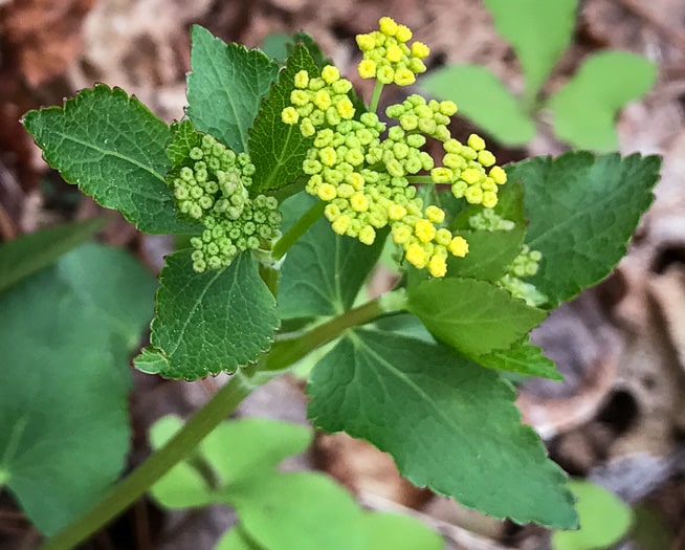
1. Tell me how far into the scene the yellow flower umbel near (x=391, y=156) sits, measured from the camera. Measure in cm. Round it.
Around 17 centimetres.
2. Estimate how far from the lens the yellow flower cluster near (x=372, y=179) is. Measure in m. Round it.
0.17 metres from the camera.
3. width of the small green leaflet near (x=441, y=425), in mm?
21 millimetres, roughly.
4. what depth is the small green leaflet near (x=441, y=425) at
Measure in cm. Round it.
Its depth is about 20 centimetres.
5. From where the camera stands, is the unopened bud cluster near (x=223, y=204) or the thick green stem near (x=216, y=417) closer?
The unopened bud cluster is nearer the lens.
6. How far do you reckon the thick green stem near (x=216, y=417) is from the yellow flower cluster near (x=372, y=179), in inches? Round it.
The distance is about 2 inches.
